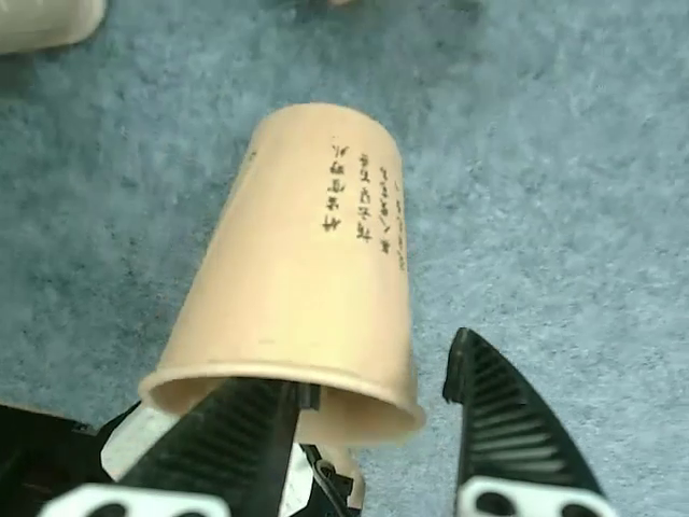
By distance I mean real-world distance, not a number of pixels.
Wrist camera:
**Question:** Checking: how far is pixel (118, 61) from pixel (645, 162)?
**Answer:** ~0.197 meters

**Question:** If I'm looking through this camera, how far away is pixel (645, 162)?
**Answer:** ~0.183 meters

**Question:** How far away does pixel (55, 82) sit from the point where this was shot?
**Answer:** ~0.181 meters

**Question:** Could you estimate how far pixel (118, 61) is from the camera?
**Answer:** ~0.176 meters

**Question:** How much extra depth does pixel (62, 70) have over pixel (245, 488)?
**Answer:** ~0.096 meters

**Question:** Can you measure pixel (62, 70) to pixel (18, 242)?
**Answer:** ~0.083 meters

